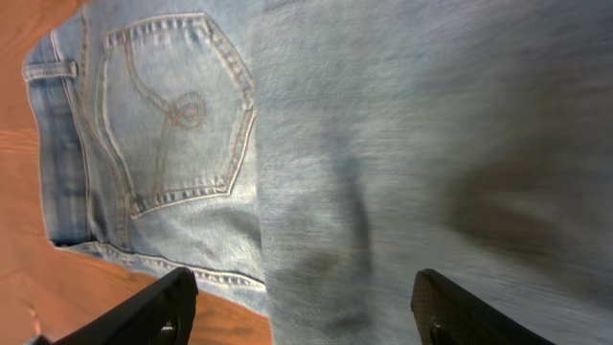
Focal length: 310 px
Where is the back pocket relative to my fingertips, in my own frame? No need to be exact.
0.09 m to the left, 0.01 m up, 0.14 m forward
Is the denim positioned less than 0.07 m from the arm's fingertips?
no
